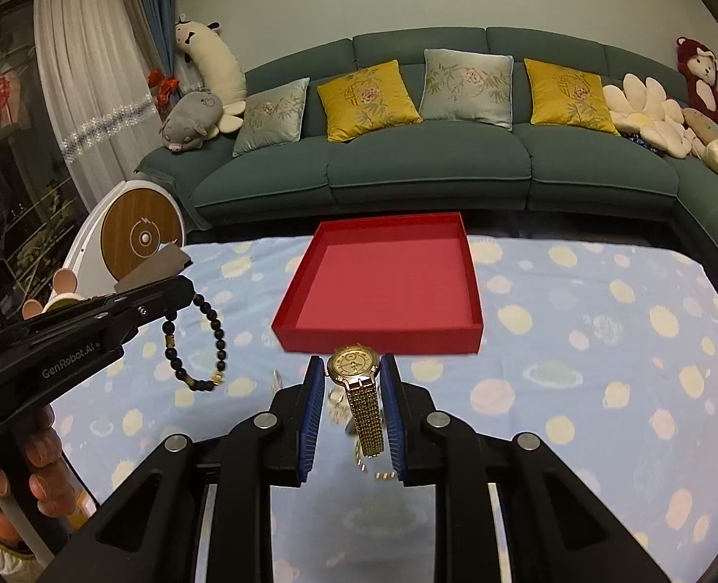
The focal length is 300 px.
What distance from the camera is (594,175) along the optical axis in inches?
28.03

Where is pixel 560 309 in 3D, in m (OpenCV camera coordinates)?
(0.268, 0.025, 0.335)

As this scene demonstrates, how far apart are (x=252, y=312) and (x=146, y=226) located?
1.02m

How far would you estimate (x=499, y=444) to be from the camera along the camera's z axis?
0.07 metres

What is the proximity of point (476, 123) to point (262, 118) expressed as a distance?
1025mm

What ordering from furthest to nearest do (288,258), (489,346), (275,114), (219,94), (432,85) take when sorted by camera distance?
(219,94) > (275,114) > (432,85) > (288,258) > (489,346)

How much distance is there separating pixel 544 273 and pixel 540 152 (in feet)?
2.24

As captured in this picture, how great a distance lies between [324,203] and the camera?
109.9 cm

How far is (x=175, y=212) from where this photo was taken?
1.20 m

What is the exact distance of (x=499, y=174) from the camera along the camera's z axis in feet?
2.76

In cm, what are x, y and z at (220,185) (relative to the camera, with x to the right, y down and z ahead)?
(-61.2, -46.6, 117.3)

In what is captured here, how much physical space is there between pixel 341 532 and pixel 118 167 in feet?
6.10

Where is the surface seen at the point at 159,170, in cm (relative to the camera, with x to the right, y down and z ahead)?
(-97.8, -59.0, 115.2)

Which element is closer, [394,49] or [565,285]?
[565,285]

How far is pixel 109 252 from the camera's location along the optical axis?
892 mm

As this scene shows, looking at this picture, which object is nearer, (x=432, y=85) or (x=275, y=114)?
(x=432, y=85)

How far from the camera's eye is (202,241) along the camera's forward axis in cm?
158.3

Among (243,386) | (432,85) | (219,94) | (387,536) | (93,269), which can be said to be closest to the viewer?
(387,536)

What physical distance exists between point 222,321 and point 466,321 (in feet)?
1.20

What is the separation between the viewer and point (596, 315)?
1.015ft

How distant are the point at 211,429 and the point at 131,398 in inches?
7.20

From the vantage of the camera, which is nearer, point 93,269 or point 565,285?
point 565,285

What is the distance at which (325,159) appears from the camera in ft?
3.45
